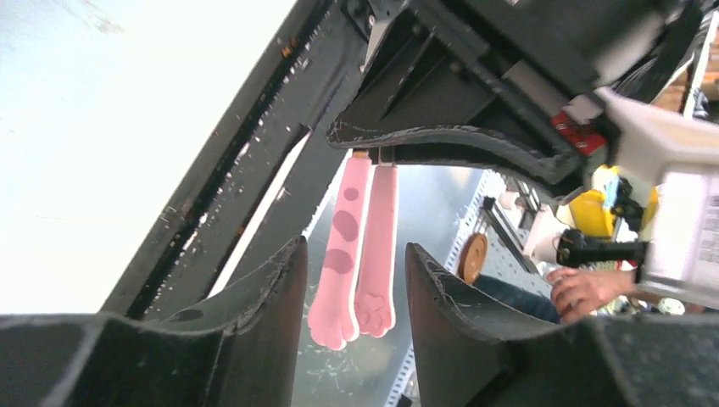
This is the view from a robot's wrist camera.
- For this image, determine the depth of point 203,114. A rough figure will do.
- 331mm.
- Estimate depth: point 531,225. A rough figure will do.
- 933mm.
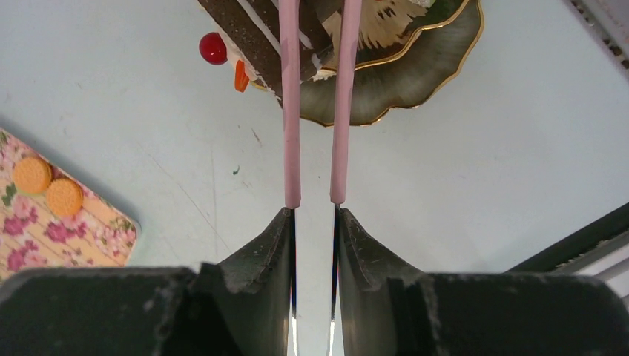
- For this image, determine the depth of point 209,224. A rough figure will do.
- 383mm.
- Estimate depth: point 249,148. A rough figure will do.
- 367mm.
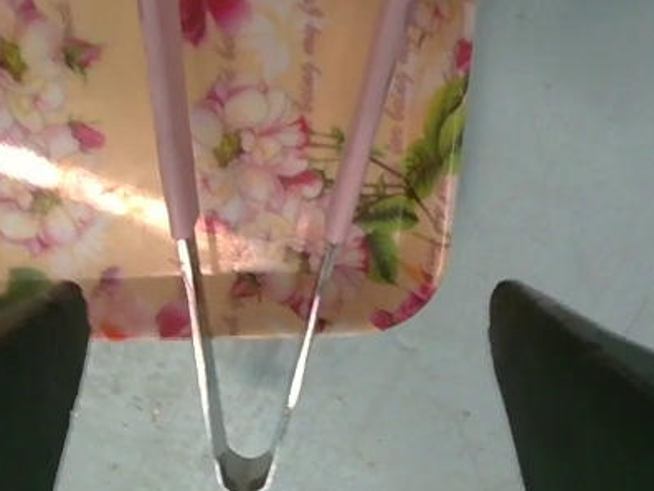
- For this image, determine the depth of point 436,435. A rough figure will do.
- 242mm.
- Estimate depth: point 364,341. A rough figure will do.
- 219mm.
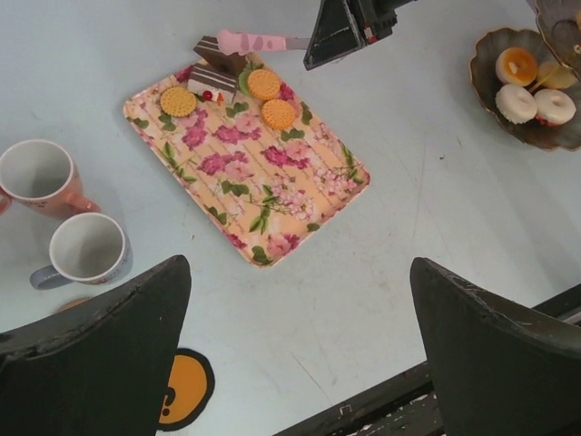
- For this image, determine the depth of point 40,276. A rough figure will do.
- 384mm.
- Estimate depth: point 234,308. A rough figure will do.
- 470mm.
